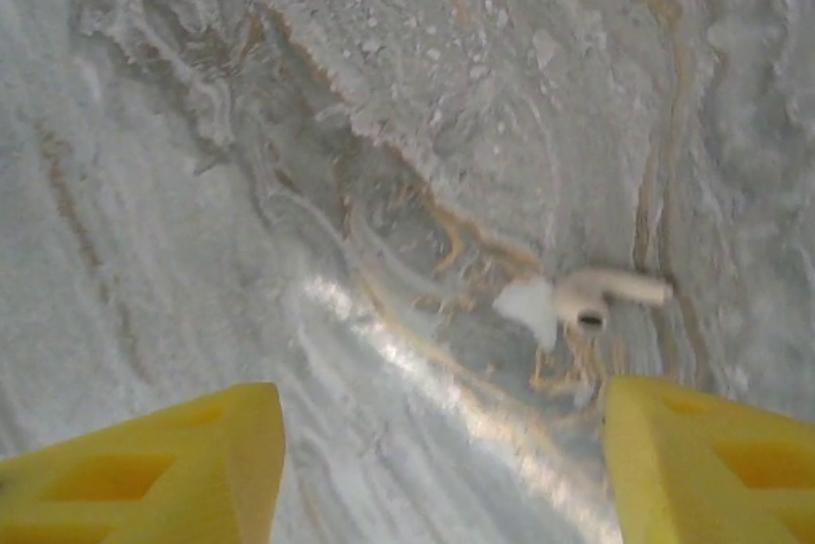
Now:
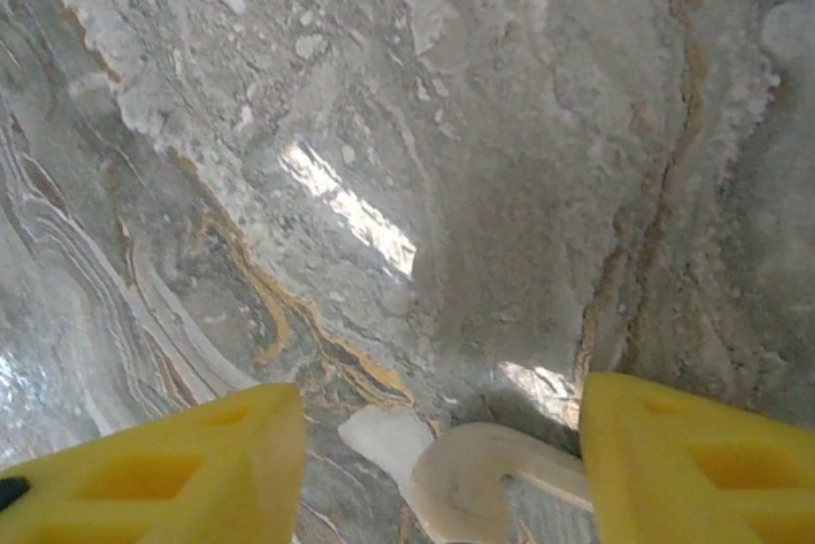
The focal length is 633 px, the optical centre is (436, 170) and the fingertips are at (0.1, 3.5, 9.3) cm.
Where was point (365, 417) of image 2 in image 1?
[510, 290]
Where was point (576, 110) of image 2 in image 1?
[625, 84]
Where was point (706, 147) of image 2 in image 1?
[690, 93]
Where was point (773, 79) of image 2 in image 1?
[715, 58]
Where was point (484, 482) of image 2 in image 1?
[592, 296]
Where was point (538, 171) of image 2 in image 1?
[607, 118]
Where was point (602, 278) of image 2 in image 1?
[646, 170]
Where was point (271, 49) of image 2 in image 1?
[455, 76]
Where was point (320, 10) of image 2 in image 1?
[484, 53]
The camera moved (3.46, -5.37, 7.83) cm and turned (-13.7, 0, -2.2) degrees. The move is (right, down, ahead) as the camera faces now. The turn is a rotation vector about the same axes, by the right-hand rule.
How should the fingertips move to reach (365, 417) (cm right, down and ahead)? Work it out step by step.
Same point in image 1: (510, 290)
Lens distortion: small
With the camera's turn undone = (510, 290) rotated by (13.7, 0, 2.2) degrees = (507, 140)
Shift in y = 140 - 417 = -277 px
Pixels from centre = 140 - 170 = -30 px
Depth = (focal length · move down - pixels from centre · move ahead) / shift = (633 · (-5.37) - (-30) · 7.83) / (-277) = (-3399.21 - (-234.9)) / (-277) = -3164.31 / (-277) = 11.4 cm
Right of the camera = (x - centre x) · depth / focal length = (365 - 436) · 11.4 / 633 = -1.3 cm
Down from the camera = (y - centre y) · depth / focal length = (417 - 170) · 11.4 / 633 = 4.4 cm
Offset = (right, down, depth) - fingertips = (-1.3, 4.4, 11.4) - (0.1, 3.5, 9.3) = (-1.4, 0.9, 2.1) cm
Is that point where the fingertips would close? maybe
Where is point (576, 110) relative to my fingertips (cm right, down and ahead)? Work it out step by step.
Same point in image 1: (625, 84)
Lens distortion: small
With the camera's turn undone = (625, 84) rotated by (13.7, 0, 2.2) degrees = (643, -70)
Shift in y = -70 - 110 = -180 px
Pixels from centre = -70 - 170 = -240 px
Depth = (focal length · move down - pixels from centre · move ahead) / shift = (633 · (-5.37) - (-240) · 7.83) / (-180) = (-3399.21 - (-1879.2)) / (-180) = -1520.01 / (-180) = 8.4 cm
Right of the camera = (x - centre x) · depth / focal length = (576 - 436) · 8.4 / 633 = 1.9 cm
Down from the camera = (y - centre y) · depth / focal length = (110 - 170) · 8.4 / 633 = -0.8 cm
Offset = (right, down, depth) - fingertips = (1.9, -0.8, 8.4) - (0.1, 3.5, 9.3) = (1.8, -4.3, -0.9) cm
Is that point where the fingertips would close? no
